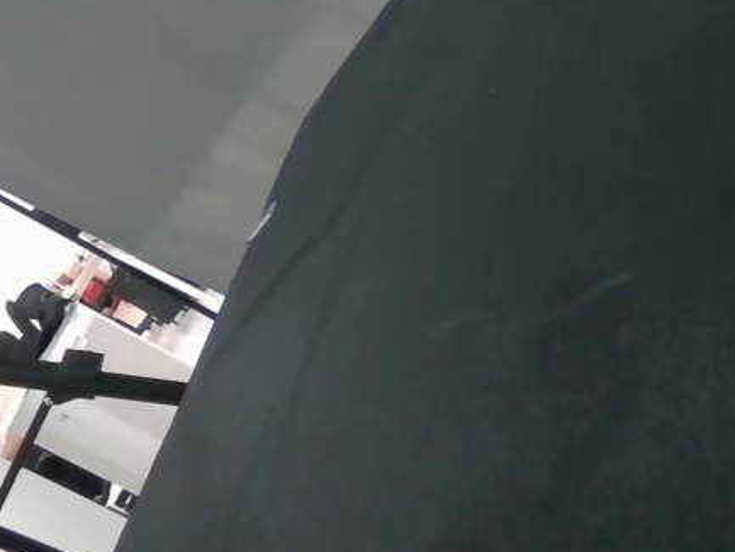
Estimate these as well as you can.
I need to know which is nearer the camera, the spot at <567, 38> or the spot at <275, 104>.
spot at <567, 38>
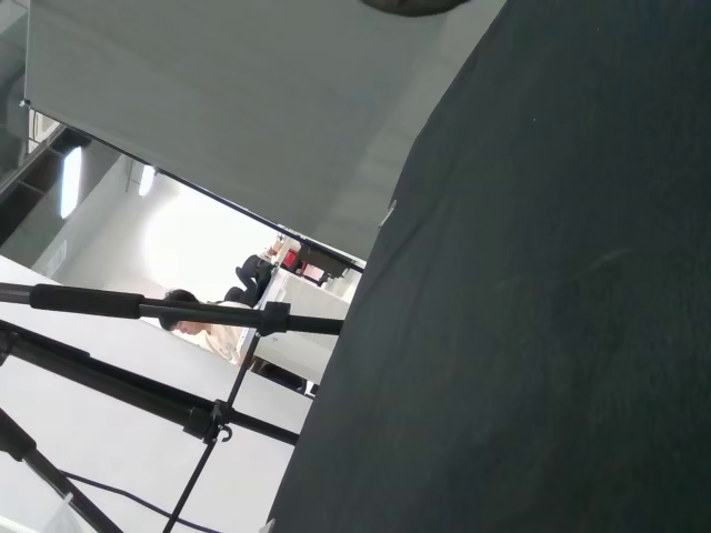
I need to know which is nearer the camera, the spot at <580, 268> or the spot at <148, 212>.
spot at <580, 268>
